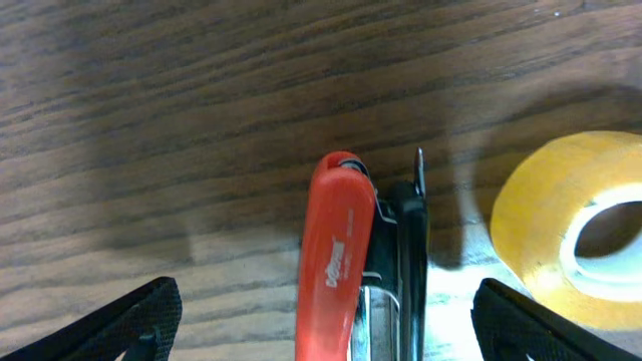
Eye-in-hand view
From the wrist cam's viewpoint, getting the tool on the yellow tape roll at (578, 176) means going up.
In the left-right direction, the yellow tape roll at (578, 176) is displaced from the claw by 6.3 cm right.
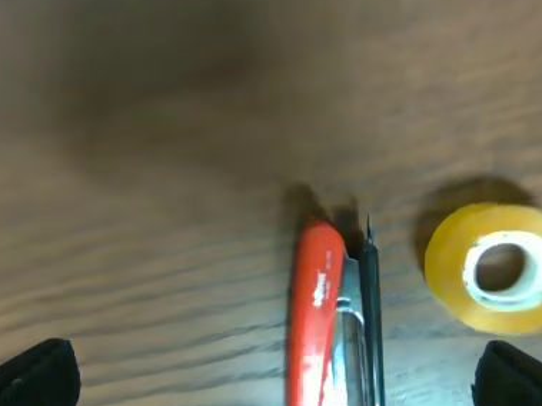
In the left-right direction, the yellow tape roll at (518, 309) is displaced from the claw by 9.8 cm right.
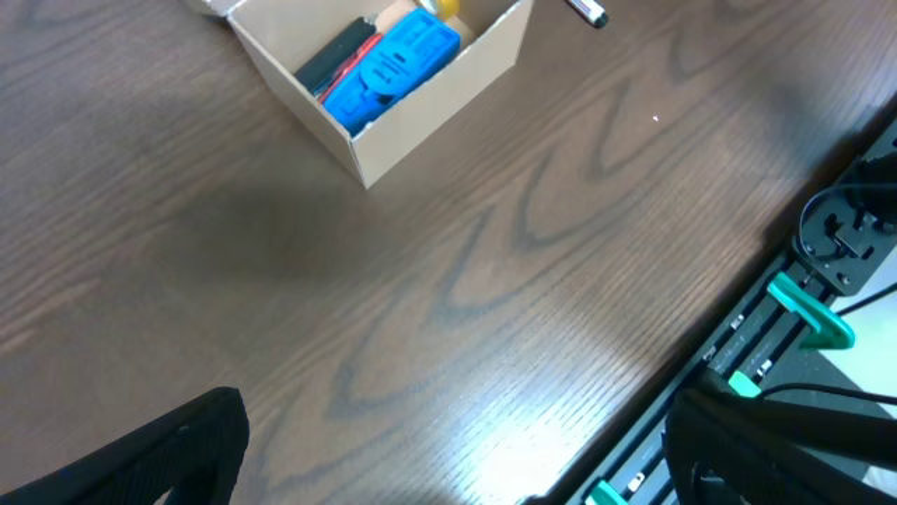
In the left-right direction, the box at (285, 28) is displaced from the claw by 13.9 cm left.
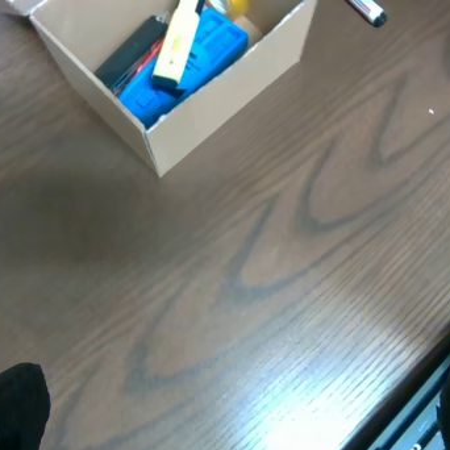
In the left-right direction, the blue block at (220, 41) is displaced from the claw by 1.9 cm left.
